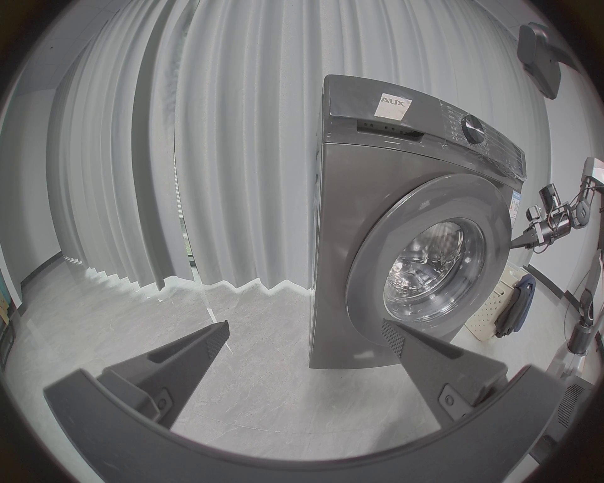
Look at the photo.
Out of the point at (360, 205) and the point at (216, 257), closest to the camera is the point at (360, 205).
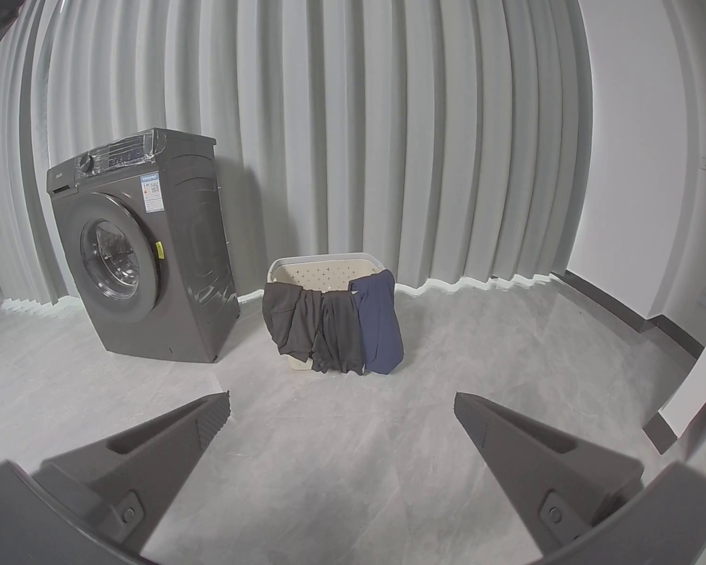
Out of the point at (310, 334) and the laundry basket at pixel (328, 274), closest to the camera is the point at (310, 334).
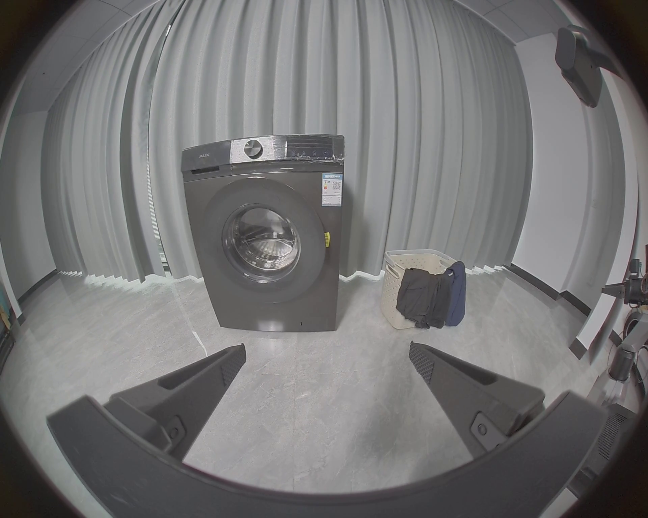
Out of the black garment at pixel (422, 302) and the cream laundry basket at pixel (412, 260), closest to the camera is the black garment.
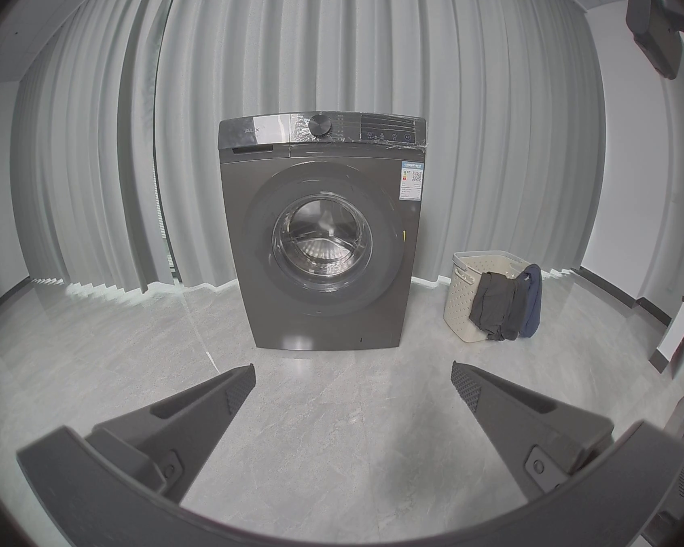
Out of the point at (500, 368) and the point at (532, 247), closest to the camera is the point at (500, 368).
